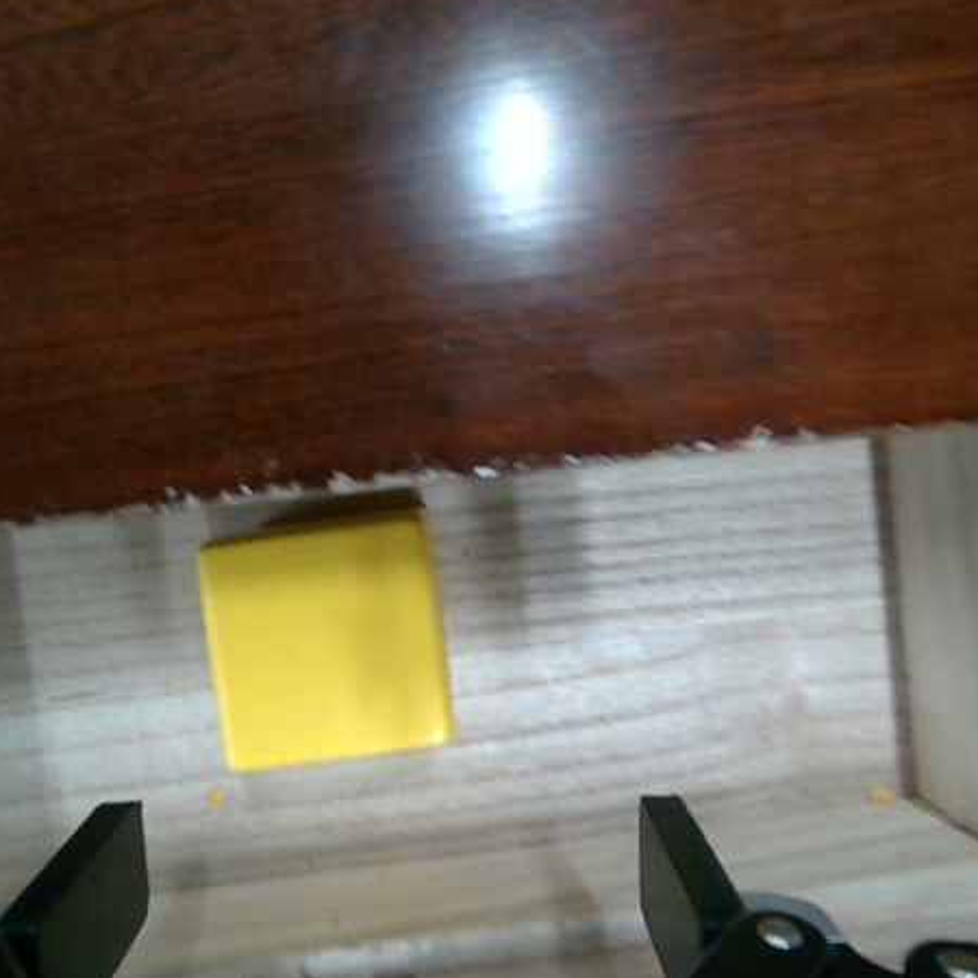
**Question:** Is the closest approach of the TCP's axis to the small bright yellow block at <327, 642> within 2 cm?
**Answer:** no

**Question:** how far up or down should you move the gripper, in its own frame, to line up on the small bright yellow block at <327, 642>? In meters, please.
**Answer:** up 0.03 m

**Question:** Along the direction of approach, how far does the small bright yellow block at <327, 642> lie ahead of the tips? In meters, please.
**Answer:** 0.02 m

